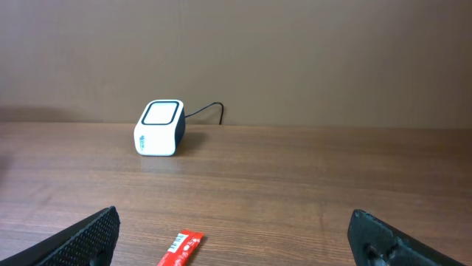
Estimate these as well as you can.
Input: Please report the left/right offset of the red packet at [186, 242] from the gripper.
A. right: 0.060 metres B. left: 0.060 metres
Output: B.
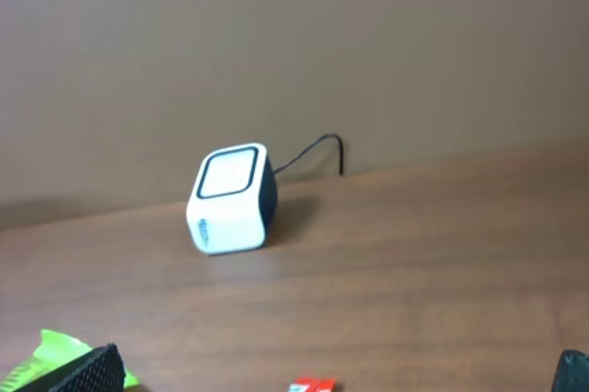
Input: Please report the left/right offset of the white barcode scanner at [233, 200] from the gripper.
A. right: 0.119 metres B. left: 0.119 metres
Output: B.
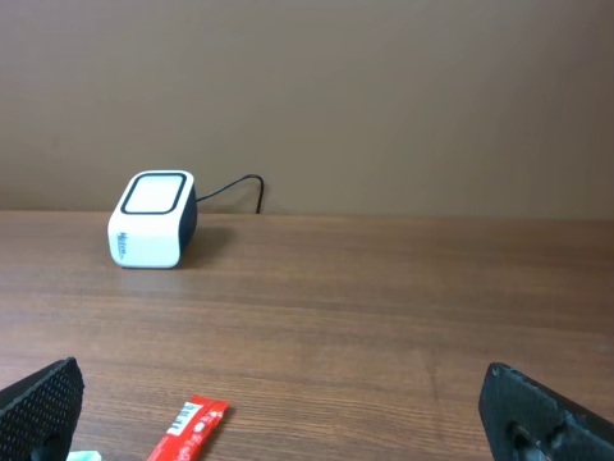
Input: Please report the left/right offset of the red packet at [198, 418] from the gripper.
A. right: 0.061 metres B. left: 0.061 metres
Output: B.
